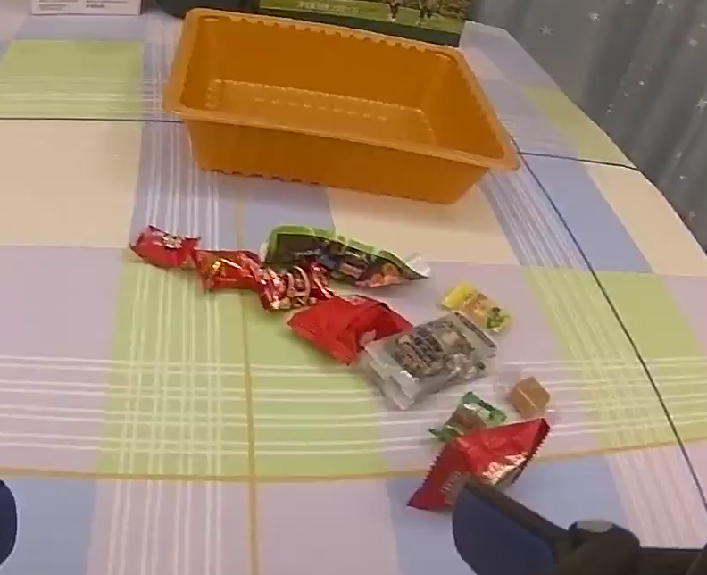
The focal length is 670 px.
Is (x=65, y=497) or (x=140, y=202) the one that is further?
(x=140, y=202)

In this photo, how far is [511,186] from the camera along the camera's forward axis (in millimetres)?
607

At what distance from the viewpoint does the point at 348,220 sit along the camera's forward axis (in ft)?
1.662

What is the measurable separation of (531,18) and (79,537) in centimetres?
107.8

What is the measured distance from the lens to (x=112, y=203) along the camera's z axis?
1.501 feet

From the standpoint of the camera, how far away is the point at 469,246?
0.518 m

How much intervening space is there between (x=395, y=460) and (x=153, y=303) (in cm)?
17.4

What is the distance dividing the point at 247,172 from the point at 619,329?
1.029 feet

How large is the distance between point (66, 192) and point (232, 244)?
133mm

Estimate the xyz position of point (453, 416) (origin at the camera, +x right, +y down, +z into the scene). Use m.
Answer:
(0.058, 0.072, 0.371)

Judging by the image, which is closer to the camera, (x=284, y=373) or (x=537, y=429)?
(x=537, y=429)

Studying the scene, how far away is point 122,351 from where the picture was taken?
36.2 cm

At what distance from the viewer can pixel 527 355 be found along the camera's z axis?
442 mm

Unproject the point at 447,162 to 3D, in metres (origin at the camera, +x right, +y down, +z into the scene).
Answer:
(0.074, -0.096, 0.503)

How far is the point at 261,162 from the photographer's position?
0.500 metres

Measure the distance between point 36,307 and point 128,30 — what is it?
0.443 m

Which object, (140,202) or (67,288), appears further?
(140,202)

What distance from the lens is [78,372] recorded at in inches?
13.48

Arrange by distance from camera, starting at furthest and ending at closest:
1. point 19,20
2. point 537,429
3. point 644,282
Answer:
point 19,20 > point 644,282 > point 537,429

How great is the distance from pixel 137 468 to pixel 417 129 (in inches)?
17.24

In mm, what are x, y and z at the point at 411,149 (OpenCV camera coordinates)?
(44, -101, 482)

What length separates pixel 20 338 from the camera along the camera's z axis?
13.71 inches

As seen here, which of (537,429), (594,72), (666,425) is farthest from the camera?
(594,72)
